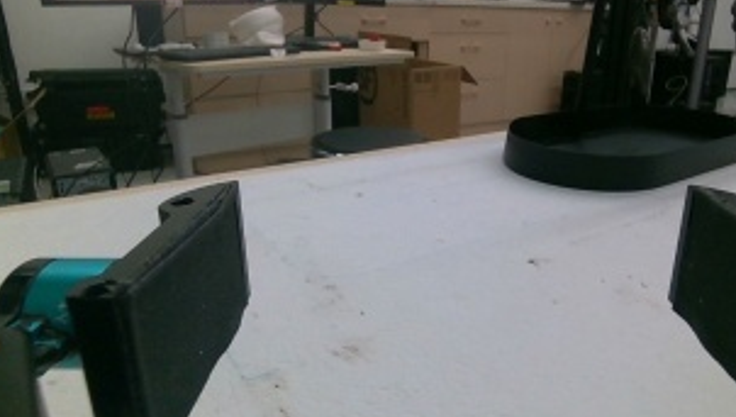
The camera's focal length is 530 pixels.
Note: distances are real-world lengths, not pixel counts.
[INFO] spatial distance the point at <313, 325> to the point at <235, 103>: 1.89m
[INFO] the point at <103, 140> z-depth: 1.88m
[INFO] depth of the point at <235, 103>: 2.02m
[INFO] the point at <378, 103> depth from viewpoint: 2.17m
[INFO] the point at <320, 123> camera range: 2.10m
